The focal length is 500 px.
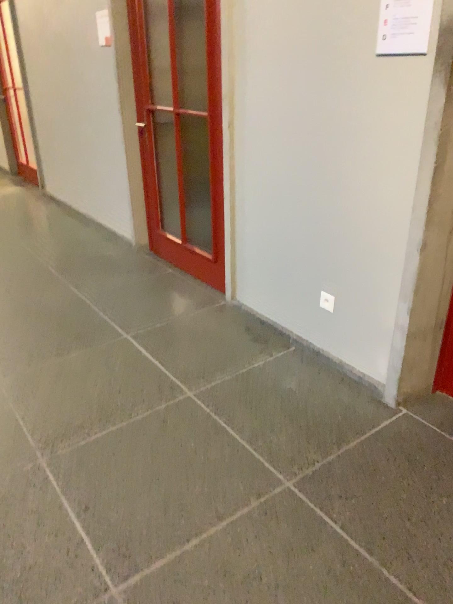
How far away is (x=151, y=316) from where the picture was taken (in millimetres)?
3045

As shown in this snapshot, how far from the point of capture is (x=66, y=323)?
2.99 meters

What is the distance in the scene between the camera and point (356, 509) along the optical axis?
172 cm

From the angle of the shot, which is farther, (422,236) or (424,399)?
(424,399)

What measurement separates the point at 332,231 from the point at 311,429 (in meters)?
0.88

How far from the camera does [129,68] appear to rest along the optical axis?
345cm

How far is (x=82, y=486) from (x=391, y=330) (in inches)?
53.9

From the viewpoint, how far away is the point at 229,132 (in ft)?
8.73

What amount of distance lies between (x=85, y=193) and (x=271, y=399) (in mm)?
3284

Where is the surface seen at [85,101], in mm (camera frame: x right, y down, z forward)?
(-1185, -1635, 4211)

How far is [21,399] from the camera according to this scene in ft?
7.62

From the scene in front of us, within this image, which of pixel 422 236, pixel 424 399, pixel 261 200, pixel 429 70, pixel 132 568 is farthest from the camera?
pixel 261 200

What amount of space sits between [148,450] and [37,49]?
432 centimetres

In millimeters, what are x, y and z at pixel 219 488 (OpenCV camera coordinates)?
(-22, 707, 1829)

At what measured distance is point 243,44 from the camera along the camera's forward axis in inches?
95.1

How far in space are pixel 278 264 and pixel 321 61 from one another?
100 centimetres

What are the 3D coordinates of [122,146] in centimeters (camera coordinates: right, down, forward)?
(-77, -112, 376)

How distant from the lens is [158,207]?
3.85m

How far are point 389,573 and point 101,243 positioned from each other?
11.3ft

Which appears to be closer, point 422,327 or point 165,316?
point 422,327

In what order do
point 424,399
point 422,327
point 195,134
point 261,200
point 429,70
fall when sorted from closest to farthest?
point 429,70 < point 422,327 < point 424,399 < point 261,200 < point 195,134

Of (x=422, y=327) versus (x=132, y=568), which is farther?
(x=422, y=327)

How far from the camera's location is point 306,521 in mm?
1684
